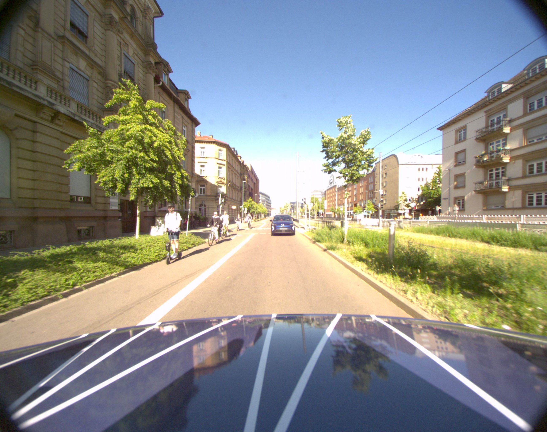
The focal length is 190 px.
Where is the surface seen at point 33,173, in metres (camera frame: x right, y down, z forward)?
(-10.59, -1.95, 8.45)

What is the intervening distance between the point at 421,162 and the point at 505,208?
36818 millimetres

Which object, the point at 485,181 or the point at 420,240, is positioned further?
the point at 485,181

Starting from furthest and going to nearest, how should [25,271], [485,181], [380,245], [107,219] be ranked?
[485,181]
[107,219]
[380,245]
[25,271]

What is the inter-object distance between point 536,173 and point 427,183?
37.2 meters

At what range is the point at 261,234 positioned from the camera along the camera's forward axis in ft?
53.0

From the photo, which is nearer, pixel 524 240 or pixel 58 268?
pixel 58 268

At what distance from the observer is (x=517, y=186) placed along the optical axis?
2006cm

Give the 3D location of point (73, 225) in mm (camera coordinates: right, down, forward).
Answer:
(-10507, 382, 10040)

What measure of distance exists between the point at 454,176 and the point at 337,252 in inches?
1233

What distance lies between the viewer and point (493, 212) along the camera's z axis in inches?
877

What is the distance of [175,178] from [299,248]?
22.5 ft

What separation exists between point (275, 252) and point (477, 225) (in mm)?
14623

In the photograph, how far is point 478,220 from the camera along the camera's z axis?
15113 millimetres

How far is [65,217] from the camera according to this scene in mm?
9621

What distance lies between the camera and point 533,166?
1895 centimetres

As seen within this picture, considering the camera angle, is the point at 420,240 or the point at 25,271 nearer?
the point at 25,271

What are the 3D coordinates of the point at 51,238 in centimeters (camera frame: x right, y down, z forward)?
(-1034, 96, 889)

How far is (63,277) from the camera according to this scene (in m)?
4.67

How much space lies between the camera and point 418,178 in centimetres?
5238

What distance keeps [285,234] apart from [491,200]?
2597 centimetres

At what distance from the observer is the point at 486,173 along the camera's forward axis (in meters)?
23.1

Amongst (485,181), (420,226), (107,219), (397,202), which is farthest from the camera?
(397,202)
